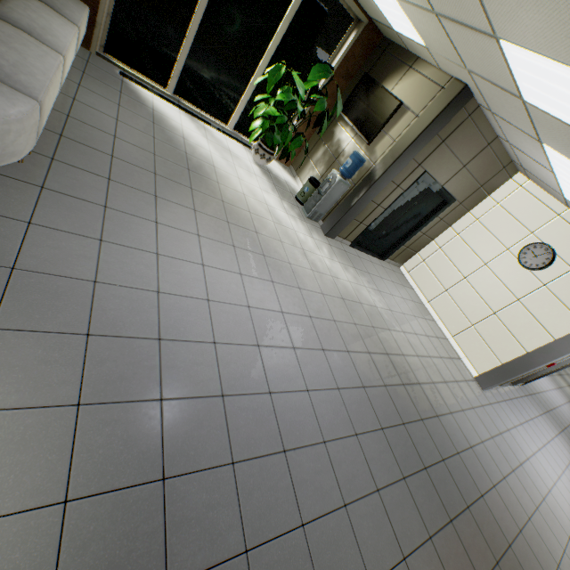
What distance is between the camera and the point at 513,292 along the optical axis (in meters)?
5.96

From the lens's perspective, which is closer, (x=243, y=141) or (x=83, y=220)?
(x=83, y=220)

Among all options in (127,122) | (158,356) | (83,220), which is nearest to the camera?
(158,356)

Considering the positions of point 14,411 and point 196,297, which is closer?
point 14,411

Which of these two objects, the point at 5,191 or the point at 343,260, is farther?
the point at 343,260

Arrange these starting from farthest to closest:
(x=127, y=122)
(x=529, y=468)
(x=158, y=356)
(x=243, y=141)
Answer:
(x=243, y=141) > (x=529, y=468) > (x=127, y=122) > (x=158, y=356)

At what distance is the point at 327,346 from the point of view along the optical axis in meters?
3.71

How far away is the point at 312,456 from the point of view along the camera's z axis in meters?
2.55

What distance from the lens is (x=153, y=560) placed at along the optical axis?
61.2 inches

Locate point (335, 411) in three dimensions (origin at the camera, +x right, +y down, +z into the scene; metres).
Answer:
(0.54, 1.36, 3.07)

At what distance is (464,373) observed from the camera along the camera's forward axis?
6008 mm

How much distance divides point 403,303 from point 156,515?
5970mm

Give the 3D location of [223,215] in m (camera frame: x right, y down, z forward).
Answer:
(-0.90, -1.03, 4.19)

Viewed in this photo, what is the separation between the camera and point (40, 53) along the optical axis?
2799 millimetres

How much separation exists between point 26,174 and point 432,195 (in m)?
6.76

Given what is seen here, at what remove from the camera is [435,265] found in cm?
730

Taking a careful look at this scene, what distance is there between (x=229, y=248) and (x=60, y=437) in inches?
101

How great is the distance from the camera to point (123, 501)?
1.63 m

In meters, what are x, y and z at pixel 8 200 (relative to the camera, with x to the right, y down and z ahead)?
(-2.26, -0.69, 2.33)

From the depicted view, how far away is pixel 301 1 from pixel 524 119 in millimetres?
4405

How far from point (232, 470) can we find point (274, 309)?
181cm

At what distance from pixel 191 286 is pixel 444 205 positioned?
605 cm

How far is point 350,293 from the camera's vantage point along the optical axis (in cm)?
511
